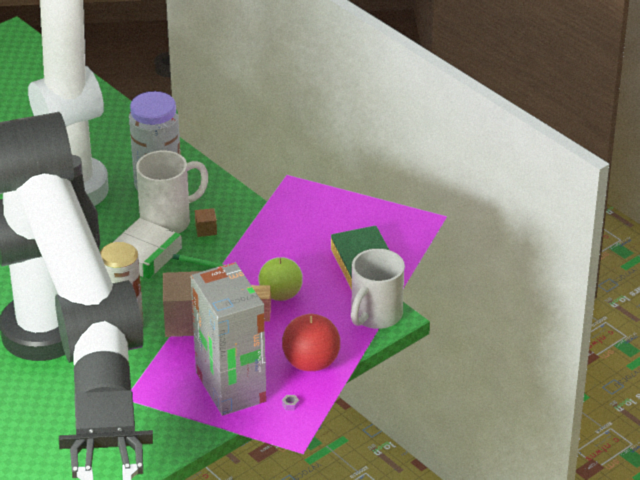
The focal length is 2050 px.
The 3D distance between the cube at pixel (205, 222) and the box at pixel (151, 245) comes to 0.09 m.
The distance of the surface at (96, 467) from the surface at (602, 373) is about 1.47 m.
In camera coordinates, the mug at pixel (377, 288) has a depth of 2.79 m.
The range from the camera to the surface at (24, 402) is 2.72 m.
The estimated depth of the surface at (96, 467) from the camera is 2.63 m.
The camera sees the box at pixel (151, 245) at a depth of 2.94 m.
